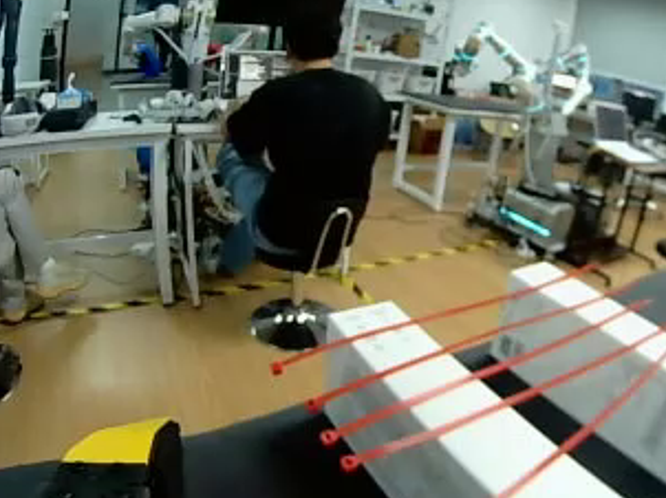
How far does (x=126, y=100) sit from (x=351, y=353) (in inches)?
124.16

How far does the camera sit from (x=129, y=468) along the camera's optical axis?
81mm

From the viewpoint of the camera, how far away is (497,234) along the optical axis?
9.669 feet

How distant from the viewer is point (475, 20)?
4.894 metres

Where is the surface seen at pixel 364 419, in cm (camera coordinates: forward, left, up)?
(27.0, -1.6, -10.3)

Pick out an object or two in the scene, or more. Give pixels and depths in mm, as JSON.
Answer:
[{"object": "strips", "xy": [499, 366], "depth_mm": 323}]

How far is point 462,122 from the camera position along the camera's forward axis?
5.331 metres

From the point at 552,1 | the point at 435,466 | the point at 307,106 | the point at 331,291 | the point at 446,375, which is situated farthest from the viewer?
the point at 552,1

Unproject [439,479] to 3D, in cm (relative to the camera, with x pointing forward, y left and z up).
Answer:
(25.8, -5.8, -14.3)

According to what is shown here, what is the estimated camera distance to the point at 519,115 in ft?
9.781

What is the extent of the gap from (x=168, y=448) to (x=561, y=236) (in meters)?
2.848

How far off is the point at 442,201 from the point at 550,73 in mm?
1263

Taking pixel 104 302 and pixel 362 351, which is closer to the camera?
pixel 362 351

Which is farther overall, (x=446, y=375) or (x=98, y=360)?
(x=98, y=360)

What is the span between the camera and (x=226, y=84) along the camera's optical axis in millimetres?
1934

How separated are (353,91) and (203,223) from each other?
1.362 metres

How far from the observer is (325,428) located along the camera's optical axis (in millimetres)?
400

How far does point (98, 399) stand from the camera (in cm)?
136.2
